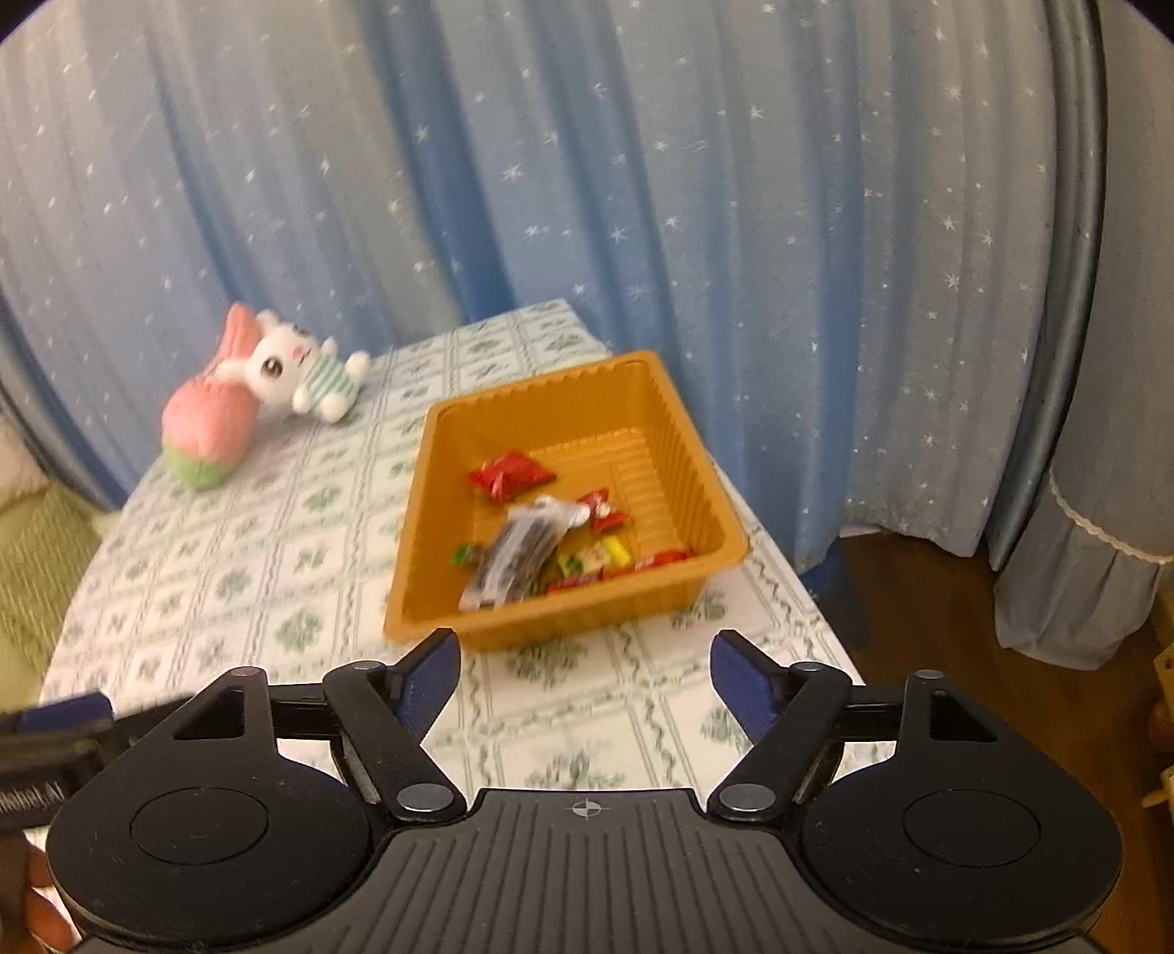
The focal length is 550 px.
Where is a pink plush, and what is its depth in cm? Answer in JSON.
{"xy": [210, 419], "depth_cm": 55.6}
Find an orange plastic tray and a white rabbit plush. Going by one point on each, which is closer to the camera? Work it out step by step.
Orange plastic tray: at (613, 425), depth ≈ 50.3 cm
White rabbit plush: at (295, 372), depth ≈ 60.9 cm
Compare the depths: 50.3 < 60.9
Closer to the camera: orange plastic tray
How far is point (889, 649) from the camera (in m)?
1.056
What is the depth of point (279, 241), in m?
0.760
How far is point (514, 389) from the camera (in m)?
0.484
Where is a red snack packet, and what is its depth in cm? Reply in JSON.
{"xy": [503, 478], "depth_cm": 44.6}
